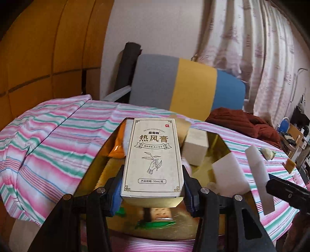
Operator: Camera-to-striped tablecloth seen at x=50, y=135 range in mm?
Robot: 268
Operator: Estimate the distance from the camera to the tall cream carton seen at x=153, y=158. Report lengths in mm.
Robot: 106
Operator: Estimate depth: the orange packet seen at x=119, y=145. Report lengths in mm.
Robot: 239
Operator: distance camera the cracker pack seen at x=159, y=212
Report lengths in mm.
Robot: 140
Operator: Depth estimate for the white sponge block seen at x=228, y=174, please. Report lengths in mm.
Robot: 189
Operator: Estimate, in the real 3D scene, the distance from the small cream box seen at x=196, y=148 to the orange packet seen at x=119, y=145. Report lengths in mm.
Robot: 157
